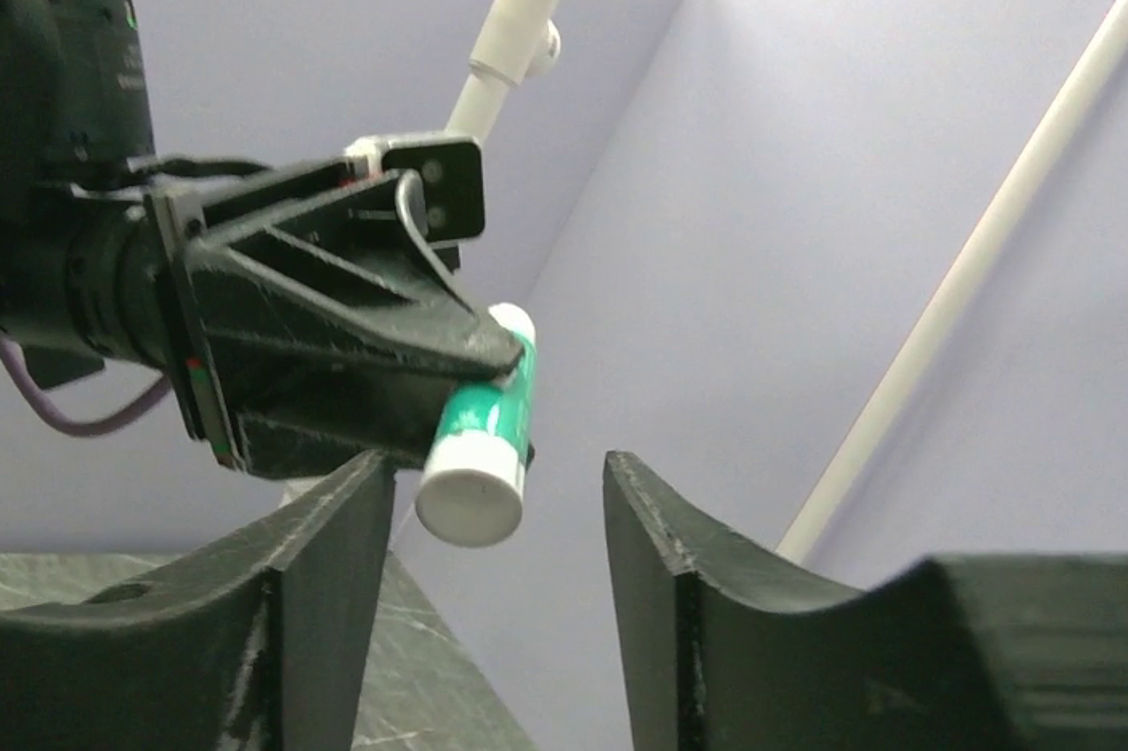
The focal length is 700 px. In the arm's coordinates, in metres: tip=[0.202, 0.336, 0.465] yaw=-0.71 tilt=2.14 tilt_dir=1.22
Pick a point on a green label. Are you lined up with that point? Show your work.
Green label: at (486, 405)
Spot straight below the gripper: (499, 469)
Offset right in the image ≈ -0.009 m
Offset up in the image ≈ -0.006 m (as if seen from straight overhead; perspective puts the point's pixel above the landing spot)
Image right, in the arm's axes = (cos(yaw), sin(yaw)) = (cos(-0.71), sin(-0.71)) = (0.758, -0.652)
Image up, in the arm's axes = (-sin(yaw), cos(yaw)) = (0.652, 0.758)
Move = offset right × image right + offset up × image up = -0.009 × (0.758, -0.652) + (-0.006) × (0.652, 0.758) = (-0.011, 0.001) m
New position = tip + move = (0.202, 0.336) + (-0.011, 0.001) = (0.191, 0.337) m
Distance to move = √((-0.011)² + 0.001²) = 0.011 m
Lined up (within 0.02 m)? 0.011 < 0.02, so yes
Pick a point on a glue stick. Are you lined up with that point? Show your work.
Glue stick: at (469, 501)
Spot straight below the gripper: (499, 469)
Offset right in the image ≈ -0.005 m
Offset up in the image ≈ -0.022 m
Image right, in the arm's axes = (cos(yaw), sin(yaw)) = (cos(-0.71), sin(-0.71)) = (0.758, -0.652)
Image up, in the arm's axes = (-sin(yaw), cos(yaw)) = (0.652, 0.758)
Move = offset right × image right + offset up × image up = -0.005 × (0.758, -0.652) + (-0.022) × (0.652, 0.758) = (-0.018, -0.013) m
New position = tip + move = (0.202, 0.336) + (-0.018, -0.013) = (0.184, 0.323) m
Distance to move = √((-0.018)² + (-0.013)²) = 0.022 m
Lined up (within 0.02 m)? 0.022 ≥ 0.02, so no
